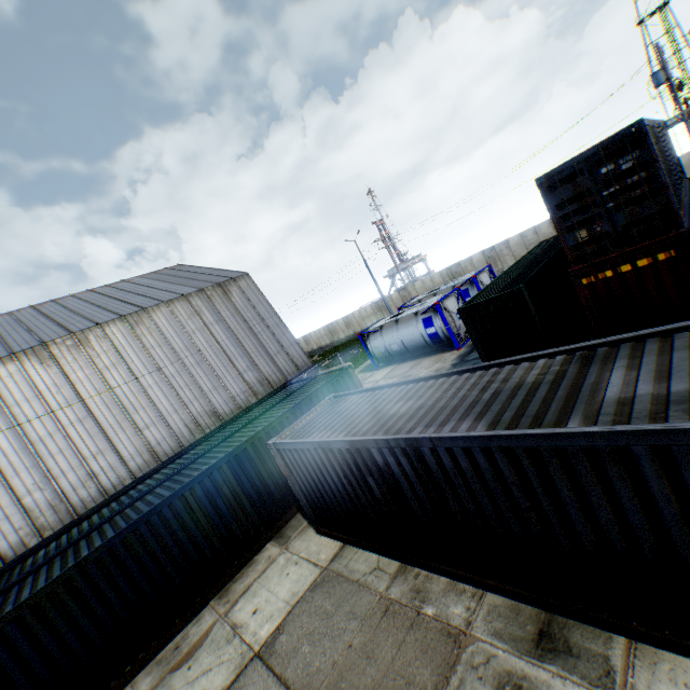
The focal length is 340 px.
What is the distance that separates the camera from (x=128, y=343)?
22.4 m

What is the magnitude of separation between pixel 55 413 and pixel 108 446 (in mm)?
3287

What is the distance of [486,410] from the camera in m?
5.38

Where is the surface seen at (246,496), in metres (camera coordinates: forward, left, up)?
(10.53, 3.01, -4.62)

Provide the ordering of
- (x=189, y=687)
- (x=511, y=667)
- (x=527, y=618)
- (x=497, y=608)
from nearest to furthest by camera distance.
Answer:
(x=511, y=667), (x=527, y=618), (x=497, y=608), (x=189, y=687)

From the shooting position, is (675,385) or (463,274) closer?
(675,385)

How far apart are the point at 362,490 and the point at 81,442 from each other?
63.0 ft

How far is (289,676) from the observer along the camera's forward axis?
6129mm

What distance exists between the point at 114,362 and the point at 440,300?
2018cm

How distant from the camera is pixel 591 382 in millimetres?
4645

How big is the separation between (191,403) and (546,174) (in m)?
22.3

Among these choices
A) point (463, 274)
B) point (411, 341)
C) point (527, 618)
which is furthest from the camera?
point (463, 274)

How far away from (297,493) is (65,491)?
16090 mm

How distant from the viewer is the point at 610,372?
183 inches

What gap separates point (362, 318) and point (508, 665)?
43.0m

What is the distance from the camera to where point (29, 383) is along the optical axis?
19.0m

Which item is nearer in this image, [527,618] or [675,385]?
[675,385]

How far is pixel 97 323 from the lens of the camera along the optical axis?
22031 mm

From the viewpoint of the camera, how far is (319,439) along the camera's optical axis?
752 cm

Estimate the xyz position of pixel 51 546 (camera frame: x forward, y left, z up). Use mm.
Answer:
(11055, 9414, -6443)

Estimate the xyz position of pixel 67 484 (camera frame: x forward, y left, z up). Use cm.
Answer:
(1805, 1452, -730)

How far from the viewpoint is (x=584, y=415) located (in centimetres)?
408

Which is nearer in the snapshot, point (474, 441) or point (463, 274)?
point (474, 441)
